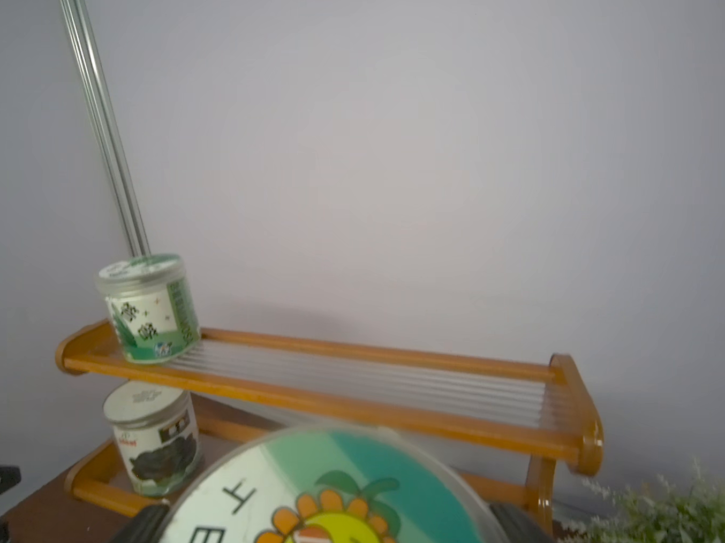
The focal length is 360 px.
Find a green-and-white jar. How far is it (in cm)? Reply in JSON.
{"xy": [143, 285], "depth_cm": 31.8}
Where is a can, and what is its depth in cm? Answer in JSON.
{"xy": [150, 412], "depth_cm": 36.2}
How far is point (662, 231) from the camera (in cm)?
35.7
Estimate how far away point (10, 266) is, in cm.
60.0
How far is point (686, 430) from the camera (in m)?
0.404
